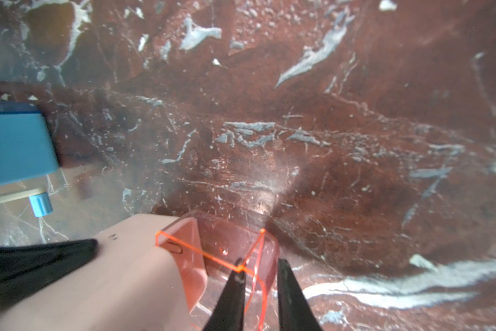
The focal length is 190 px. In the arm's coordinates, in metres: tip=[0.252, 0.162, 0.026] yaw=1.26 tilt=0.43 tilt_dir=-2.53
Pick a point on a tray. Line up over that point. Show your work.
Tray: at (229, 243)
Going straight down, the gripper lands at: (269, 250)
Error right in the picture ≈ -0.026 m
Error up in the picture ≈ -0.001 m
Picture right, in the arm's axes = (cos(yaw), sin(yaw)) = (cos(1.26), sin(1.26)) = (0.306, 0.952)
Picture up, in the arm's axes = (-sin(yaw), cos(yaw)) = (-0.952, 0.306)
Move = error right * picture right + error up * picture up = -0.026 * (0.306, 0.952) + (-0.001) * (-0.952, 0.306) = (-0.007, -0.025) m
New position = tip + move = (0.252, 0.162) + (-0.007, -0.025) = (0.245, 0.137) m
Length of the move = sqrt((-0.007)^2 + (-0.025)^2) = 0.026 m
Lined up to begin with (within 0.02 m)? 0.026 >= 0.02, so no
